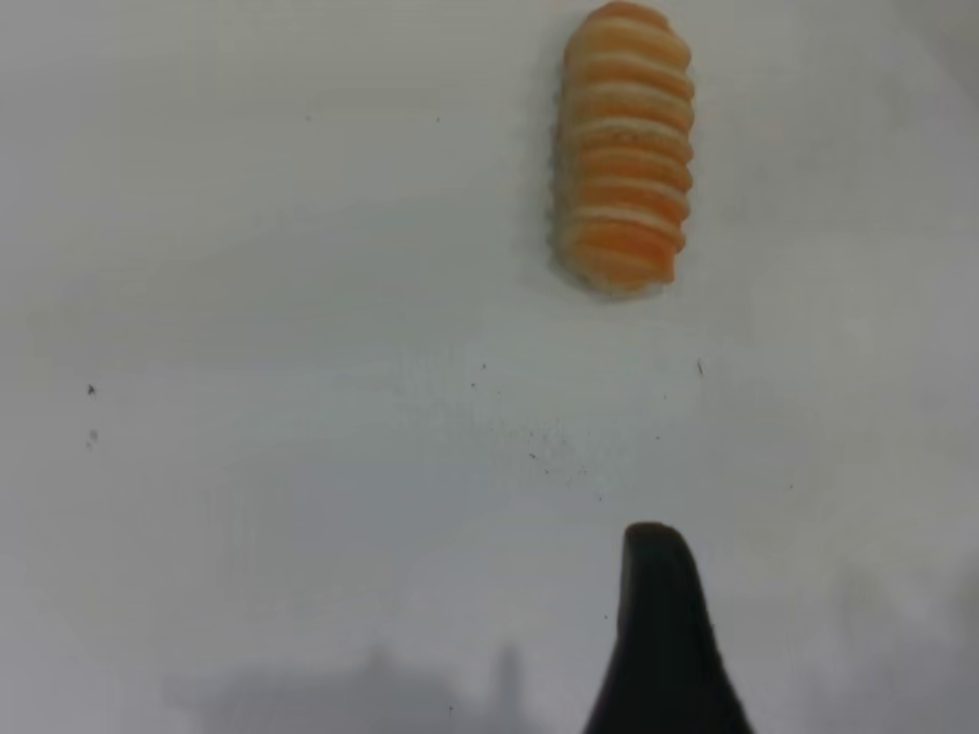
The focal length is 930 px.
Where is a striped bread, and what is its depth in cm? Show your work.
Location: (627, 100)
Edge pixels: (558, 145), (692, 151)
Size in the image = √((692 − 558)² + (151 − 145)²) = 134 px
Real size ≈ 6.3 cm
Distance from the camera = focal length × real size ÷ size in the image = 930 × 6.3 ÷ 134 = 43.7 cm
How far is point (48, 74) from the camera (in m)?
0.444
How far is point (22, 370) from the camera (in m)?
0.402
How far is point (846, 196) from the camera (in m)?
0.481
